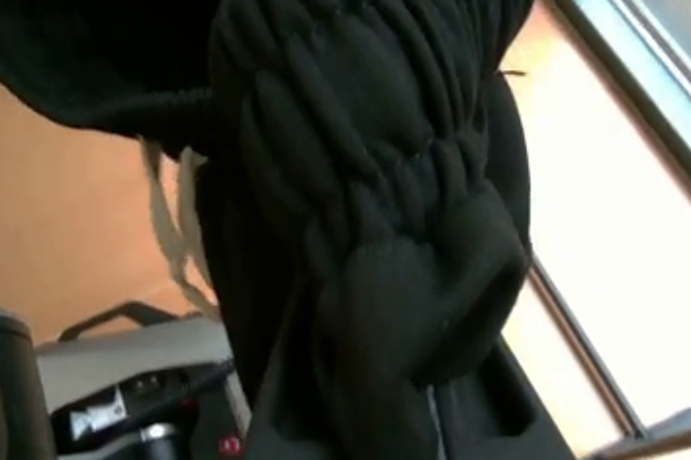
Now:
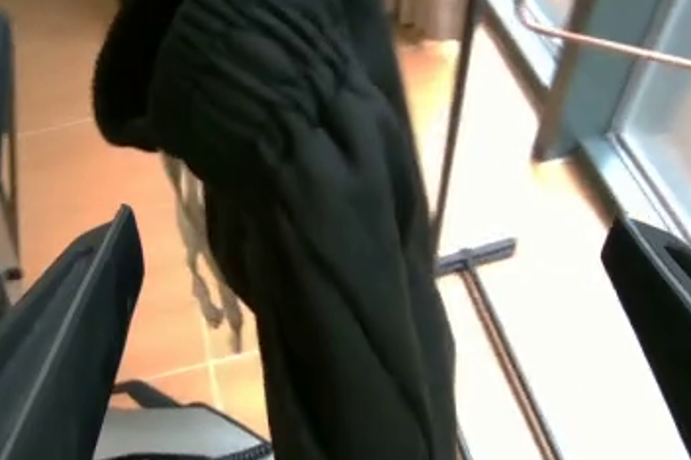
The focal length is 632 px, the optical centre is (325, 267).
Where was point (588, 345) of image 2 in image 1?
[576, 183]
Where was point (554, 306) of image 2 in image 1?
[538, 149]
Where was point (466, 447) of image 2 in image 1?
hidden
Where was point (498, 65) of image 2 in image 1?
out of view
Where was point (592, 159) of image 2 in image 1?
out of view
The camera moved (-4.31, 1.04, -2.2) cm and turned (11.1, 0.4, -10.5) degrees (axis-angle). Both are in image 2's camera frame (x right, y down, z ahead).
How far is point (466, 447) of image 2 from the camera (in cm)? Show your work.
In image 1: hidden, so can't triangulate
Depth by eye ~ 121.5 cm
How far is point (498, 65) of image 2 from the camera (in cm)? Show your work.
In image 1: out of view, so can't triangulate
Depth by eye ~ 176.1 cm
